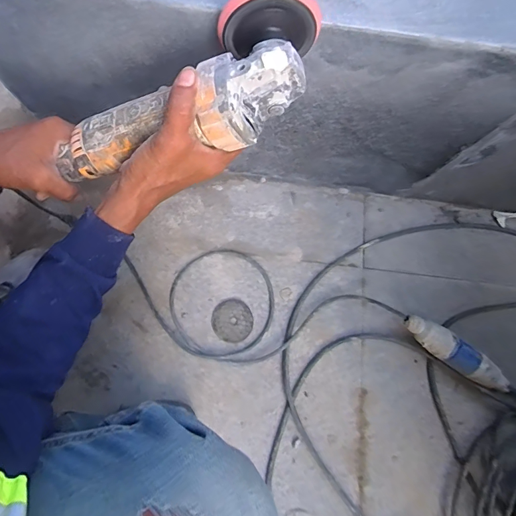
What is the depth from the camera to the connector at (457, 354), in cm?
64.3
